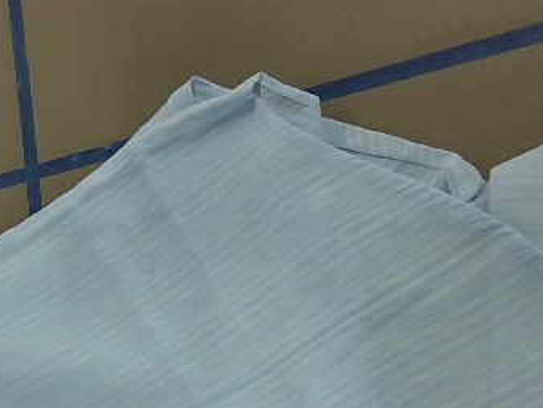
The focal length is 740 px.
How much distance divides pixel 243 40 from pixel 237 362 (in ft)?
0.599

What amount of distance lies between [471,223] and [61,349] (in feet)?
0.742

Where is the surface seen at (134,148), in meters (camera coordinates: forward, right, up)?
(0.411, -0.077, 0.032)

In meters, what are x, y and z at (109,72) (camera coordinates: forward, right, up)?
(0.451, -0.100, 0.081)

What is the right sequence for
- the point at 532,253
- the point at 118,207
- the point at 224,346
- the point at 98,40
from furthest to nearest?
the point at 98,40 > the point at 118,207 > the point at 224,346 > the point at 532,253

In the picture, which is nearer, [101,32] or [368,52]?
[368,52]

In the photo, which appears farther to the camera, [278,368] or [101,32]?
[101,32]

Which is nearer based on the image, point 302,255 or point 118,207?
point 302,255

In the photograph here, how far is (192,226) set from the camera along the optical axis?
39.8 centimetres

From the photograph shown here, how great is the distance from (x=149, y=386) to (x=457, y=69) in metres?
0.229

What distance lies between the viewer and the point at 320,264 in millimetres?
380

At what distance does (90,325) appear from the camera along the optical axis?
0.402 metres

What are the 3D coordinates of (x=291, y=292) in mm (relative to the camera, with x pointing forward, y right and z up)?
(381, 10, -45)

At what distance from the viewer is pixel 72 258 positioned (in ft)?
1.352

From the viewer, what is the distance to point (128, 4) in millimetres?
457

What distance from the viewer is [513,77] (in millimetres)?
384

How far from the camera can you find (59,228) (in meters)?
0.416

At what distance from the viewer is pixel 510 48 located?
0.387m

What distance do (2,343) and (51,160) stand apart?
116 millimetres

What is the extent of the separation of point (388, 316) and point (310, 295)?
3.9 centimetres

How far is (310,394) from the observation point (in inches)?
14.56

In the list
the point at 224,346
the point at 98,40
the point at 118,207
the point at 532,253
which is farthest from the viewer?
the point at 98,40

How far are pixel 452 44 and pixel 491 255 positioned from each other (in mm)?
112
